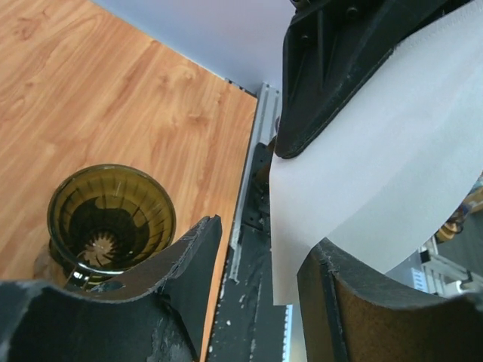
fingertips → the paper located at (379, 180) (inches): 2
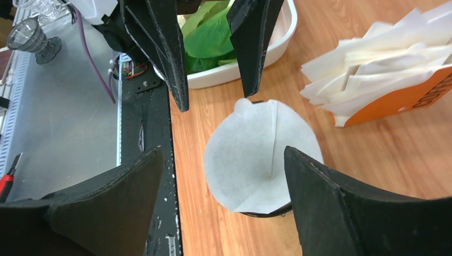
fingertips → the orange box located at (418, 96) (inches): 12
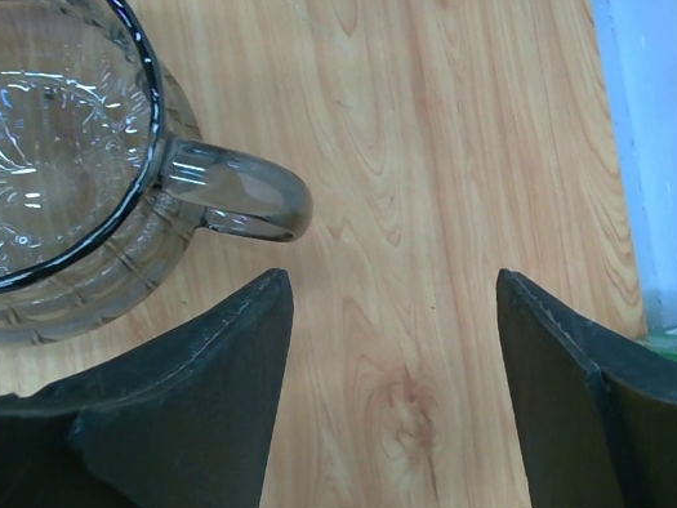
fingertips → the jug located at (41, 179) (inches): 5
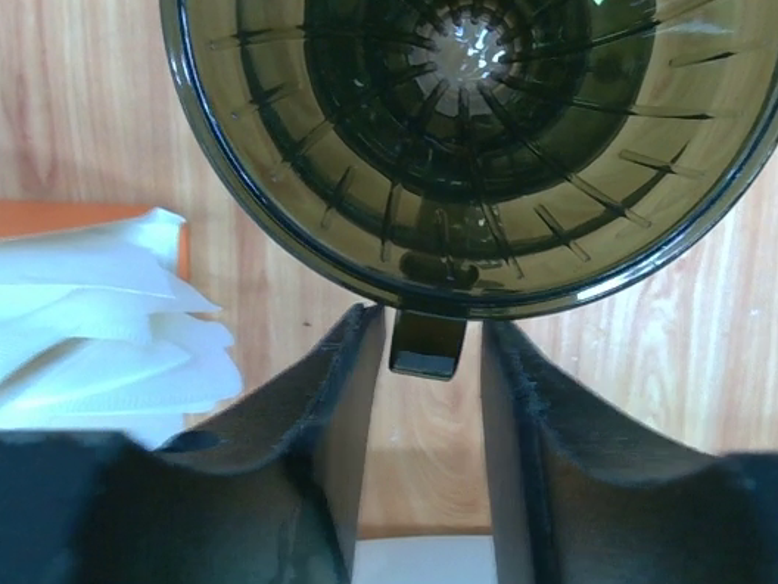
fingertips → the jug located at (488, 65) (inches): 4
